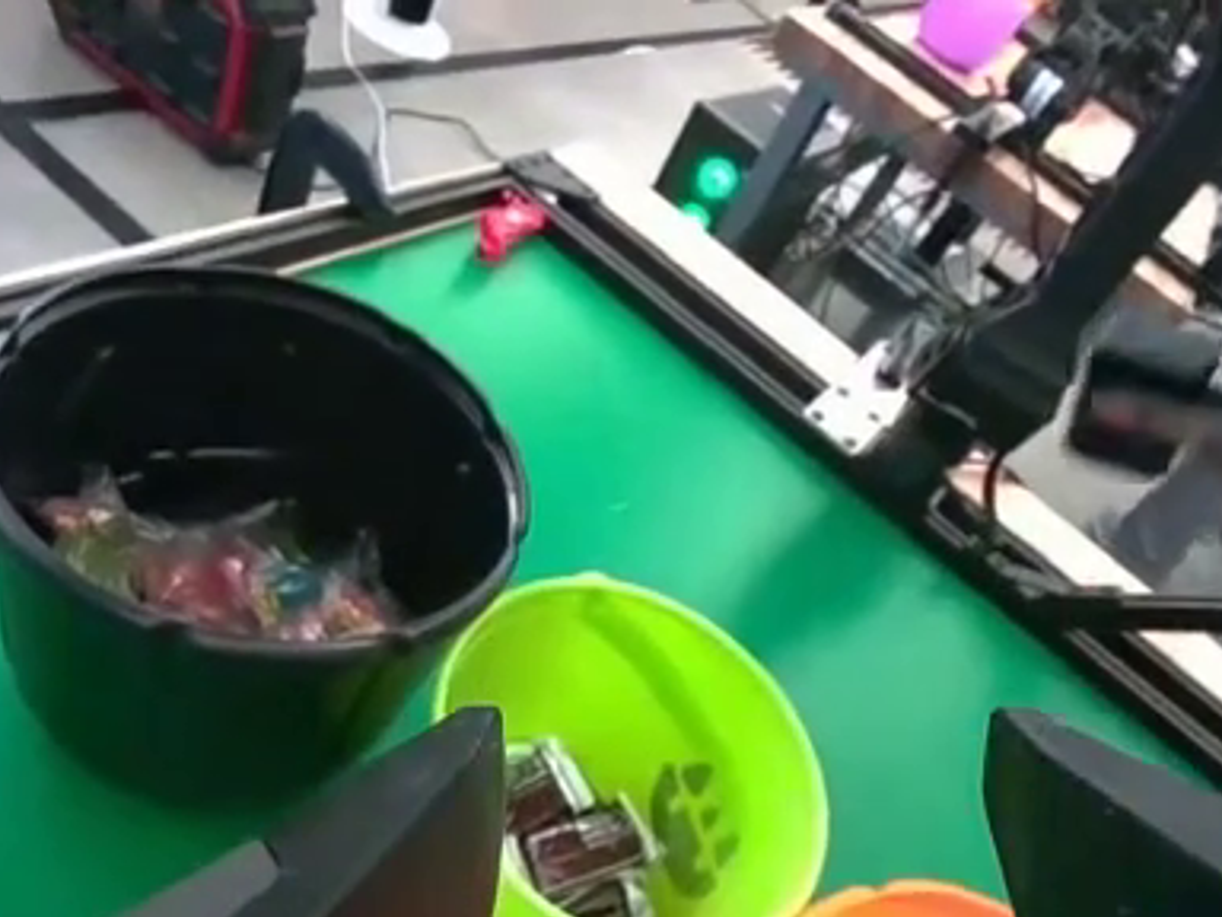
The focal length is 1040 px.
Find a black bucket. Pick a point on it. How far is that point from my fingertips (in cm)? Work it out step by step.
Where the fingertips would meet: at (760, 763), depth ≈ 11.0 cm
Black bucket: at (246, 447), depth ≈ 43.8 cm
Forward = object depth − fingertip depth = 43.8 − 11.0 = 32.8 cm
Right of the fingertips ≈ -18.8 cm
Down from the fingertips ≈ -7.7 cm
Distance = √(forward² + right² + down²) = √(32.8² + (-18.8)² + (-7.7)²) = 38.6 cm
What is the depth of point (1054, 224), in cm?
154.7
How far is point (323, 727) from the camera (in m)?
0.341
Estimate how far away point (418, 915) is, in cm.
7.8
